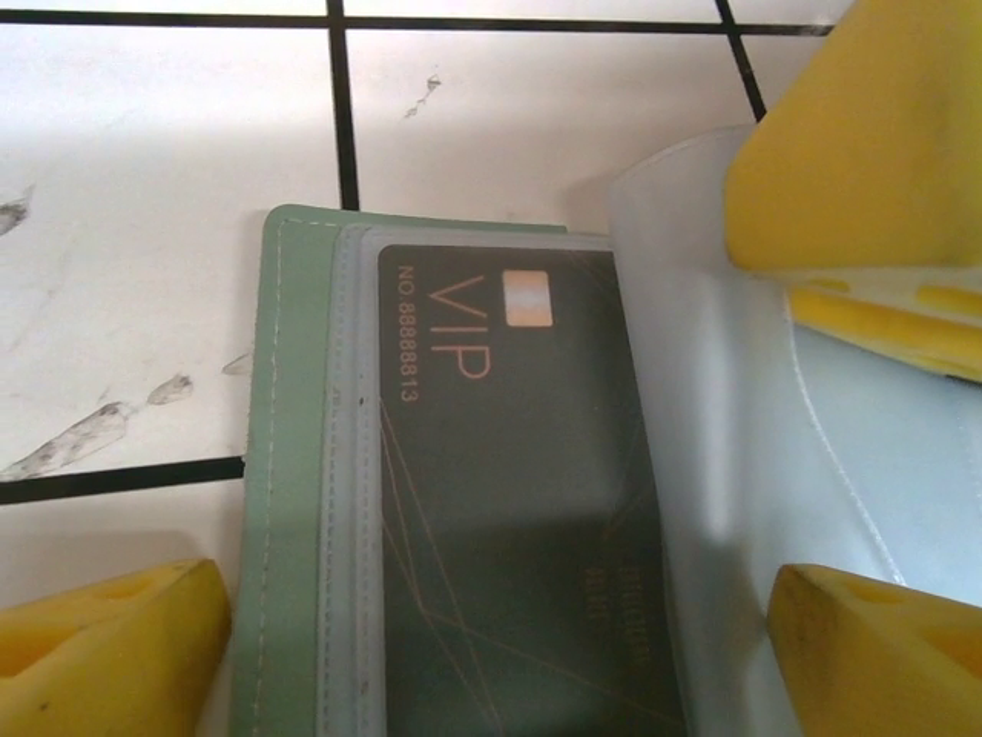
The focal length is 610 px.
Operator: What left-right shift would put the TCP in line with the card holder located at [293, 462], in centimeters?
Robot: left by 3.2 cm
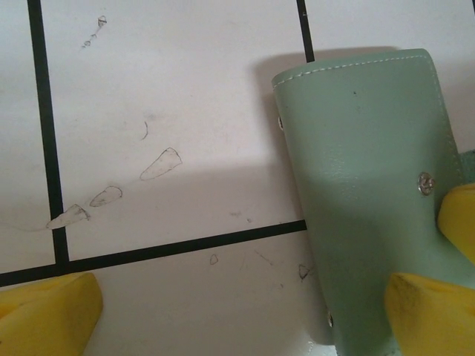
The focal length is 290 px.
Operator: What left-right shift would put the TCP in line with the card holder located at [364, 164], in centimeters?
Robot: right by 4.4 cm
